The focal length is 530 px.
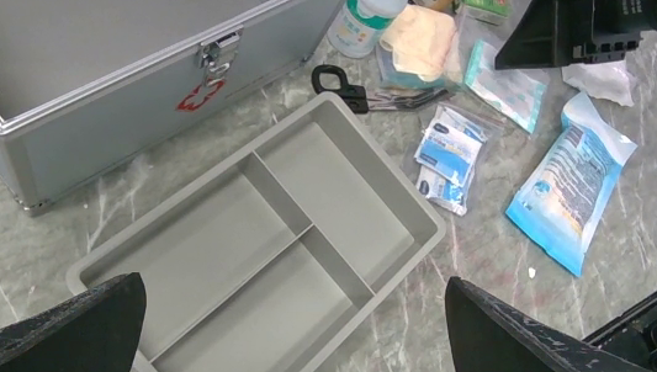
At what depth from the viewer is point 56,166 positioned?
292 mm

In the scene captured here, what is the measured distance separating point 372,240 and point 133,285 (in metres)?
0.295

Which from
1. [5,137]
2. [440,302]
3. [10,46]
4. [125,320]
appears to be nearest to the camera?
[125,320]

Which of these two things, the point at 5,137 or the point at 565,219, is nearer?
the point at 5,137

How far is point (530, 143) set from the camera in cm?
53.1

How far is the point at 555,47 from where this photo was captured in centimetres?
44.6

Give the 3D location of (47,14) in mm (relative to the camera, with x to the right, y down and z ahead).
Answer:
(-202, -123, 384)

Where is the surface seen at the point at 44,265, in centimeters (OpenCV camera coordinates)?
(-17.7, 5.0, 32.4)

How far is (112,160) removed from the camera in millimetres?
345

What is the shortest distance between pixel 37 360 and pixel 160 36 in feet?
1.178

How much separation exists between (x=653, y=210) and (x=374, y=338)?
36.9 centimetres

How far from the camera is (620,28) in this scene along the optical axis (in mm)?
429

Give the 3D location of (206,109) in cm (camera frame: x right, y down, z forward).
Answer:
(-8.6, -5.4, 37.8)

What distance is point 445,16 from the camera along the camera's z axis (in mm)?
523

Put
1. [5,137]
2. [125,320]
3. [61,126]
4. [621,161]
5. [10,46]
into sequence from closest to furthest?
[125,320] < [5,137] < [61,126] < [10,46] < [621,161]

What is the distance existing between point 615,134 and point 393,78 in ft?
0.834

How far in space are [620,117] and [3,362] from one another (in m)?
0.651

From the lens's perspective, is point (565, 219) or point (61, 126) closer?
point (61, 126)

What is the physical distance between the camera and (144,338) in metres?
0.330

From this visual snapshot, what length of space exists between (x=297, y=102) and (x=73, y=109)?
0.216m

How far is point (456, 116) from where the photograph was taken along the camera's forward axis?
0.493 metres

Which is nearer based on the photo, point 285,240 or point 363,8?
point 285,240

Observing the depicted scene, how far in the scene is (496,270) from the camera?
1.505ft
